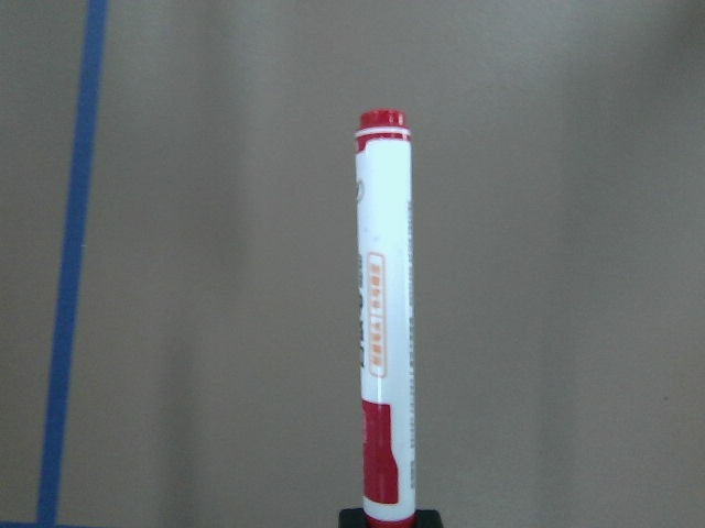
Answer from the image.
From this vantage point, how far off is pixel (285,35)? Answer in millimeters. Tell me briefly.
The camera is 278 mm from pixel (285,35).
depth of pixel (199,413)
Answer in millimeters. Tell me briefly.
It's roughly 273 mm from the lens.
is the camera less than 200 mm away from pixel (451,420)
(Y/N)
N
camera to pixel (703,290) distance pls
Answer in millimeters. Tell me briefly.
I'd say 312 mm.
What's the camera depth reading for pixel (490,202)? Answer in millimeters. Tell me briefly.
I'd say 294 mm.
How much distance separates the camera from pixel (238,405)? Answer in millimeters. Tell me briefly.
Around 275 mm.
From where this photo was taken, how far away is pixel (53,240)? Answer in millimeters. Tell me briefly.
Pixel (53,240) sits about 263 mm away.
